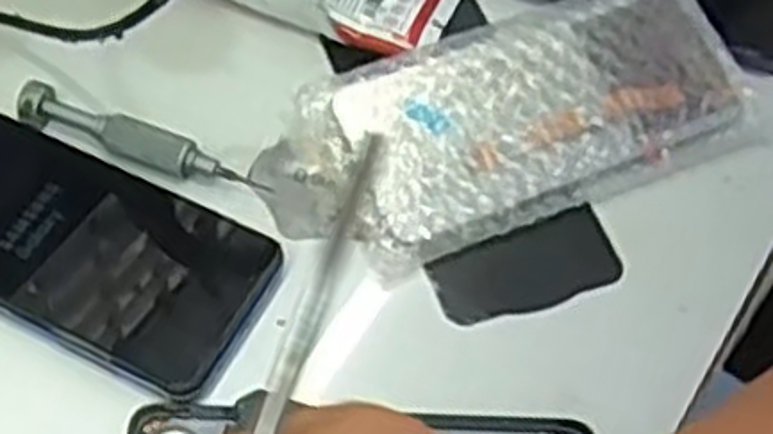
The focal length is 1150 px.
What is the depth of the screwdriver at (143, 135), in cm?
45.5
